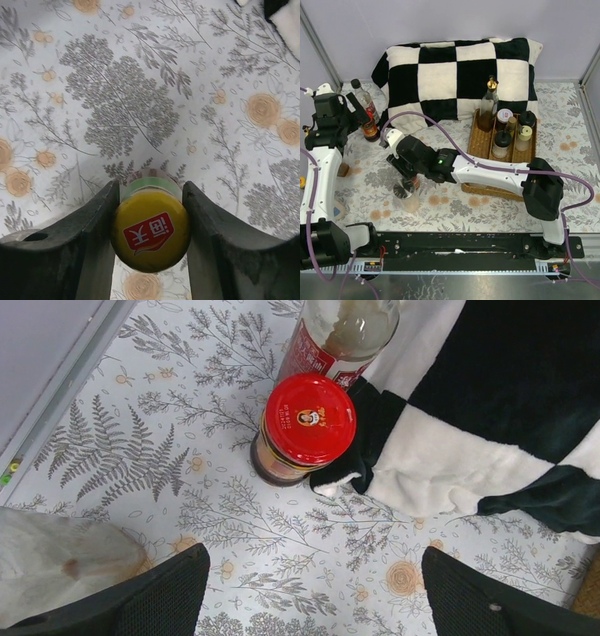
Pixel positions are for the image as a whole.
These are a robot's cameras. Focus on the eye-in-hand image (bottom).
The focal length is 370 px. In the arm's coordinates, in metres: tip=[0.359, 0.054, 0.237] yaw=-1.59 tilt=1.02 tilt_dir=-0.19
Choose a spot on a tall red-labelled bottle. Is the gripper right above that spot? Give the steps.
Tall red-labelled bottle: pixel (338, 333)
Spot straight below the gripper: (255, 550)
Offset right in the image ≈ 0.029 m
Offset up in the image ≈ 0.138 m
Image right, in the arm's axes = (cos(yaw), sin(yaw)) = (cos(-1.59), sin(-1.59)) = (-0.019, -1.000)
Image up, in the arm's axes = (-sin(yaw), cos(yaw)) = (1.000, -0.019)
Move = offset right × image right + offset up × image up = 0.029 × (-0.019, -1.000) + 0.138 × (1.000, -0.019) = (0.137, -0.032) m
Target = tip + move = (0.359, 0.054) + (0.137, -0.032) = (0.496, 0.022) m
Length of the move = √(0.137² + (-0.032)²) = 0.141 m
Lined up (within 0.02 m)? 0.141 ≥ 0.02, so no
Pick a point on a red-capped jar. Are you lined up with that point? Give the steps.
Red-capped jar: pixel (308, 419)
Spot straight below the gripper: (255, 550)
Offset right in the image ≈ 0.019 m
Offset up in the image ≈ 0.090 m
Image right, in the arm's axes = (cos(yaw), sin(yaw)) = (cos(-1.59), sin(-1.59)) = (-0.019, -1.000)
Image up, in the arm's axes = (-sin(yaw), cos(yaw)) = (1.000, -0.019)
Move = offset right × image right + offset up × image up = 0.019 × (-0.019, -1.000) + 0.090 × (1.000, -0.019) = (0.090, -0.021) m
Target = tip + move = (0.359, 0.054) + (0.090, -0.021) = (0.449, 0.033) m
Length of the move = √(0.090² + (-0.021)²) = 0.092 m
Lined up (within 0.02 m)? 0.092 ≥ 0.02, so no
